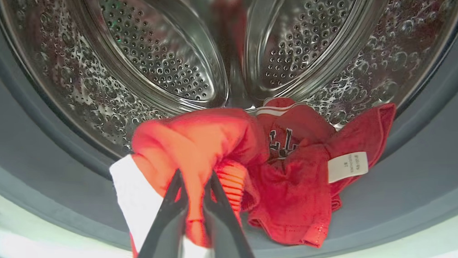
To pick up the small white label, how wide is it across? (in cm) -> 1.9 cm
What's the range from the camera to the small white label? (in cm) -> 17.4 cm
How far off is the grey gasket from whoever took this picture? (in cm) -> 12.9 cm
